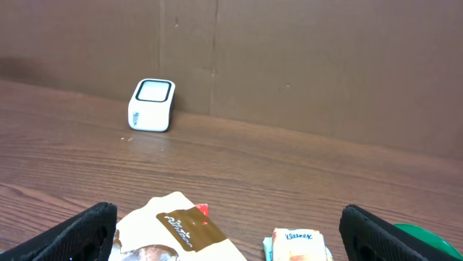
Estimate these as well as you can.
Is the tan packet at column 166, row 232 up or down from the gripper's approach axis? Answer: down
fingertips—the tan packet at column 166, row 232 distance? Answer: 8.0 inches
